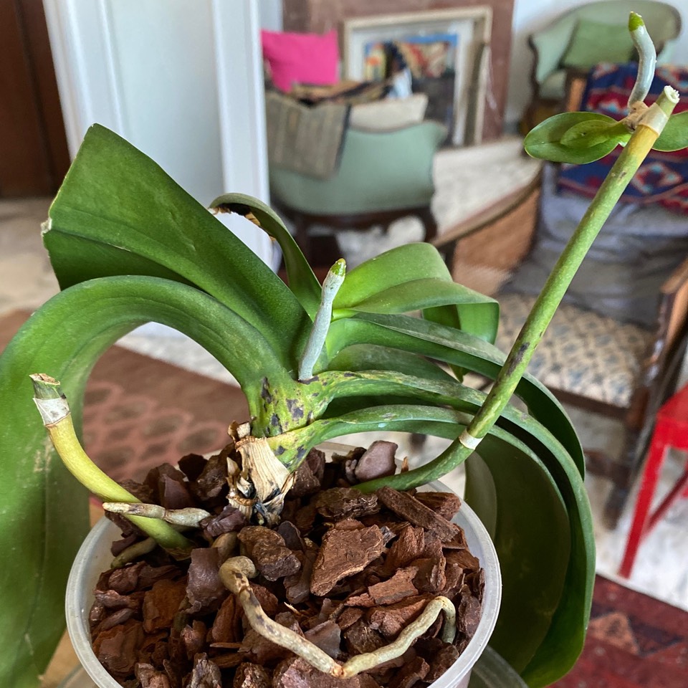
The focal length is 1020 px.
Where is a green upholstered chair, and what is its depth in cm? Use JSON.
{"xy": [364, 183], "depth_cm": 393.7}
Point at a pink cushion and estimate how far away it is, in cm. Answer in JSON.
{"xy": [301, 58], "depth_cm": 465.8}
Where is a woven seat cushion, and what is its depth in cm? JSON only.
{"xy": [579, 350], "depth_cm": 278.1}
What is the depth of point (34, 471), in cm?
165.6
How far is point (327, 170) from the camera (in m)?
3.85
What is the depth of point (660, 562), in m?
2.67
